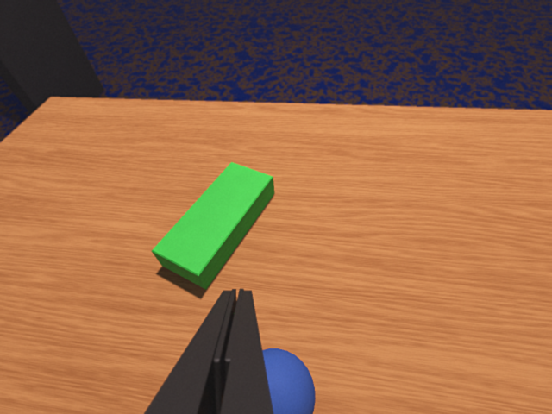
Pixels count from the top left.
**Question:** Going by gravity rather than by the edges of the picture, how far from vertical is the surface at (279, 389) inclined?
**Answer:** 79 deg.

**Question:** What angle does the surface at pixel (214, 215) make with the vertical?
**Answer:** 90 deg.

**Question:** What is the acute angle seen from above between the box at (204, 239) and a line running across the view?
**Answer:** 61 deg.

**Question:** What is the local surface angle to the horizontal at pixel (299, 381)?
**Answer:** 41 deg.

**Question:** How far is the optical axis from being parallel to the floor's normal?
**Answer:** 39 deg.

